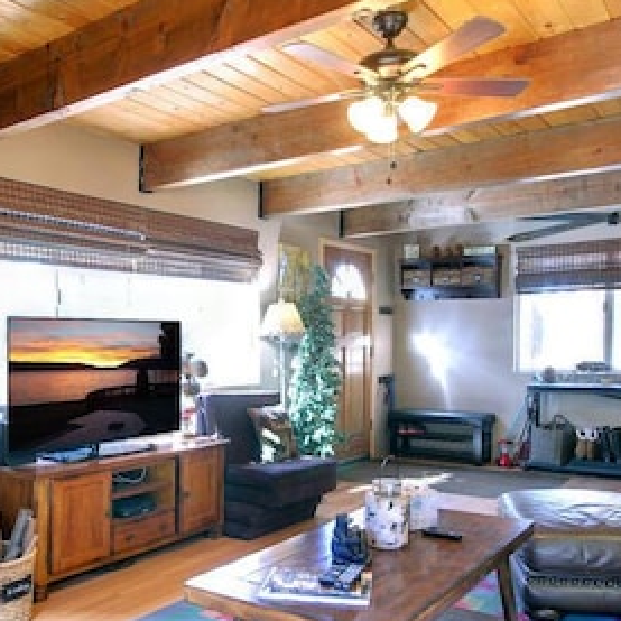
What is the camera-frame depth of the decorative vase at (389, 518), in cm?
242.8
